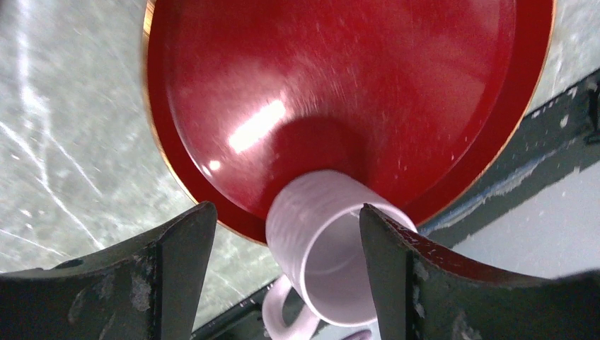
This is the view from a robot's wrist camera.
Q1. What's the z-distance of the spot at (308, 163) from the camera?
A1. ~266 mm

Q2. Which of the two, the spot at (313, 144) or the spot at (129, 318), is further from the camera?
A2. the spot at (313, 144)

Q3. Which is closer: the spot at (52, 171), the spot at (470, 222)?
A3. the spot at (52, 171)

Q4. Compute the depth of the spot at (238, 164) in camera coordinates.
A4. ~252 mm

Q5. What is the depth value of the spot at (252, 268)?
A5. ~322 mm

